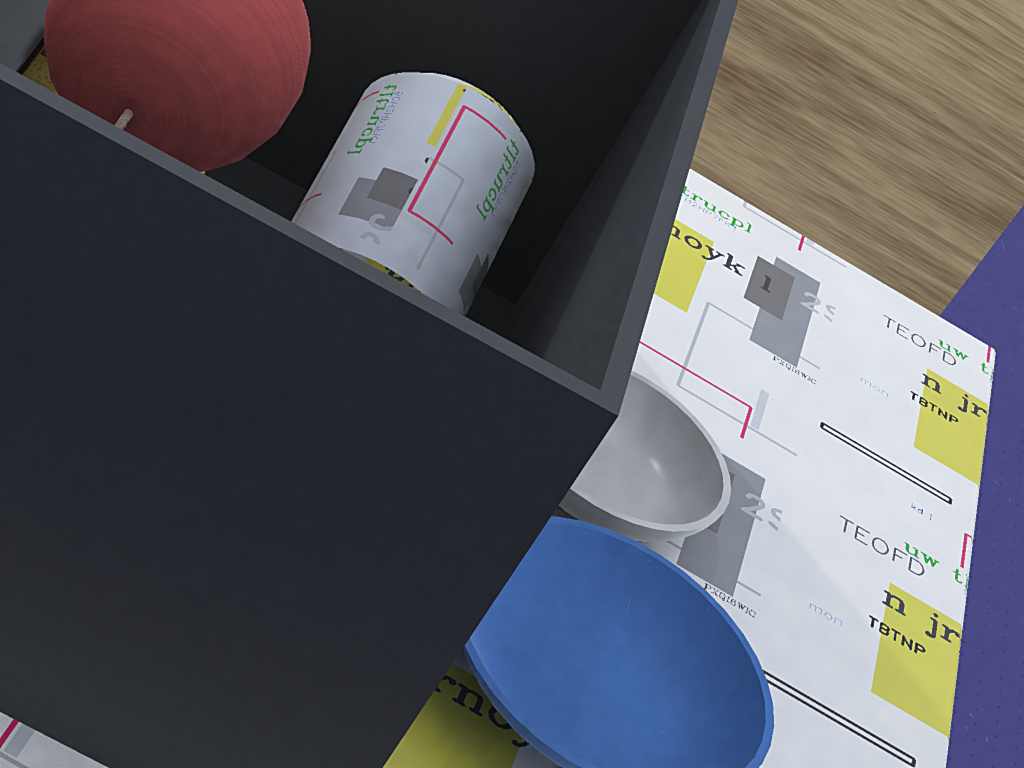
(1) So how far away from us is the spot at pixel (707, 438) in this picture? Tell me briefly.
Solution: Somewhere near 761mm.
(2) Camera-to-bowl seen at (619, 659) range? Tell me briefly.
Solution: About 678mm.
(3) how far between the bowl seen at (619, 659) and the spot at pixel (343, 671)
Tell me briefly.
Solution: About 172mm.
(4) Depth to the spot at pixel (365, 79), please. Answer in a sentence.
Solution: That's 768mm.
(5) depth of the spot at pixel (343, 671)
Tell me briefly.
Solution: Close to 523mm.
(6) Tell me the distance between the spot at pixel (749, 636) and the spot at pixel (414, 729). Tell me briefly.
Solution: roughly 152mm
(7) What's the camera depth reading for the spot at pixel (414, 729)? Tell me briefly.
Solution: Somewhere near 618mm.
